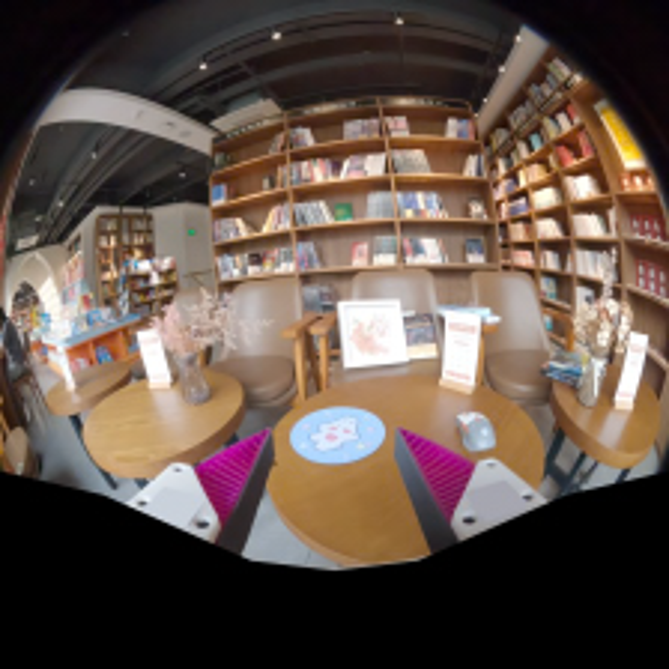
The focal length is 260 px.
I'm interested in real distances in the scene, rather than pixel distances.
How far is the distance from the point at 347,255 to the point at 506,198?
110.11 inches

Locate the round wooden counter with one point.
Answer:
(374, 515)

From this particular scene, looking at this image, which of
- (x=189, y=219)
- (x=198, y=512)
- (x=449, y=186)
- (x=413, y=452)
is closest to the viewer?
(x=198, y=512)

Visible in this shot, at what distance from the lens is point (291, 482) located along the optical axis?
396mm

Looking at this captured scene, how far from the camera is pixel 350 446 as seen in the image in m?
0.487

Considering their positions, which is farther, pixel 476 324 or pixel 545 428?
pixel 545 428

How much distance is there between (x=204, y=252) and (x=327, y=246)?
4.839 m

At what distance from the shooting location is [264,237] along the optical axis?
2.273 m

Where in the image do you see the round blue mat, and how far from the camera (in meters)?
(335, 437), 0.519 meters

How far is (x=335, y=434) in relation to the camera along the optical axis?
52.9 cm

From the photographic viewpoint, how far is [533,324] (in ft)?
3.605

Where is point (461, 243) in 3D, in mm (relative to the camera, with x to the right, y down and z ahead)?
(1148, -814, 2071)

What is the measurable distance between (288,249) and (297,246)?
128 mm

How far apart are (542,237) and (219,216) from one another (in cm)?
359.7

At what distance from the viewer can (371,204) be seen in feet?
6.351

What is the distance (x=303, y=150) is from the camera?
1808mm

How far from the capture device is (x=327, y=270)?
2191mm

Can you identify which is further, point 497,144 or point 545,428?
point 497,144

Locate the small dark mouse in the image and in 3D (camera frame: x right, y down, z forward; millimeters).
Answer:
(476, 434), at (273, 195, 422)

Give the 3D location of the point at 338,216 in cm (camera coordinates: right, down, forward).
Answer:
(3.9, -103.3, 215.8)
